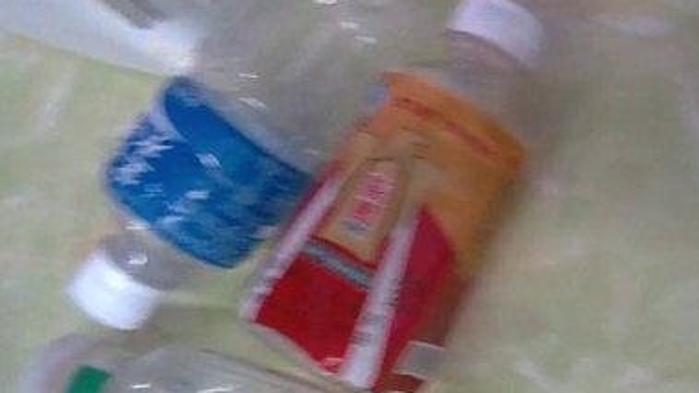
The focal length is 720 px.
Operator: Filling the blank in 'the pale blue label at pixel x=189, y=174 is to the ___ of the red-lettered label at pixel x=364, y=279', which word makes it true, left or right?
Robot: left
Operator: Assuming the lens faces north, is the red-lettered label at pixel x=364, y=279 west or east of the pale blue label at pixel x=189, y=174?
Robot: east
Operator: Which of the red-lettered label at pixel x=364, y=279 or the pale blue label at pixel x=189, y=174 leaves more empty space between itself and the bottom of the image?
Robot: the pale blue label
